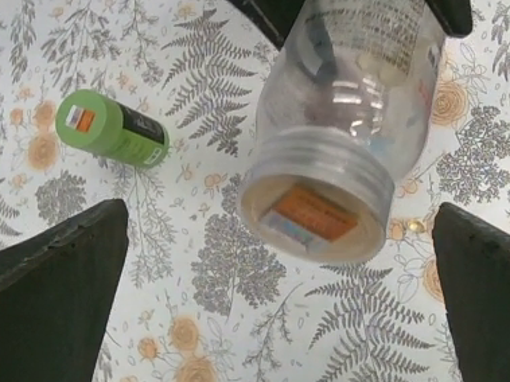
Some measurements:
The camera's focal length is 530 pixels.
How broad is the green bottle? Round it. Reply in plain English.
Probably around 4 centimetres.
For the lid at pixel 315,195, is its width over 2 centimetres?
Yes
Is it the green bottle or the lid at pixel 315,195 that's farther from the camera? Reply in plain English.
The green bottle is farther.
